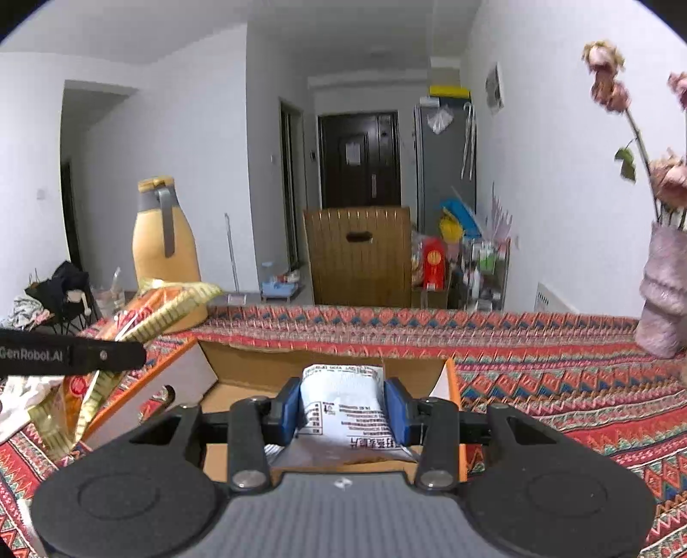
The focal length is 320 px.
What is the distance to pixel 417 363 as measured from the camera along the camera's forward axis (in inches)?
13.27

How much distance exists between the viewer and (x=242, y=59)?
2.093 m

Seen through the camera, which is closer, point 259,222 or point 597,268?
point 597,268

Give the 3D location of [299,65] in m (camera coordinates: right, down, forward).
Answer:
(-0.596, -3.261, 3.326)

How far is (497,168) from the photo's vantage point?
1915 mm

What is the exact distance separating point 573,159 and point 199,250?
9.929 feet

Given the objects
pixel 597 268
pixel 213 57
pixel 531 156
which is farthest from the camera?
pixel 213 57

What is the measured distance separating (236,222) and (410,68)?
3.201 meters

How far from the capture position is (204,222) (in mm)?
2739

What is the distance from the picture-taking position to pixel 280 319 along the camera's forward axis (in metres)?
0.615

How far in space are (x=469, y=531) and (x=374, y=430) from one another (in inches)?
2.89

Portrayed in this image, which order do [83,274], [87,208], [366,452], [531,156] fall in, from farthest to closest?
[87,208] > [83,274] > [531,156] > [366,452]

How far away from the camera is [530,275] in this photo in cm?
145.8

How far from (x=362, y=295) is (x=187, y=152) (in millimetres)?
2486

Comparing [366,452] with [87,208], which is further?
[87,208]

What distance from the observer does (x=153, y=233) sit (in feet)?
1.672

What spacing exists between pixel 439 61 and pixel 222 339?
379.5 cm

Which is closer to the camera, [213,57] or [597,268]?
[597,268]

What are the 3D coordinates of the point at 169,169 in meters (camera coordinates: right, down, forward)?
(-1.713, -1.375, 2.579)

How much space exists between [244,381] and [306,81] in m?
4.672

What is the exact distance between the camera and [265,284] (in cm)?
289.8

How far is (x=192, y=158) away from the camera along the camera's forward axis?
2510mm

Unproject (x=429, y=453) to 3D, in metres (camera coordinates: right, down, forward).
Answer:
(0.019, 0.033, 0.066)
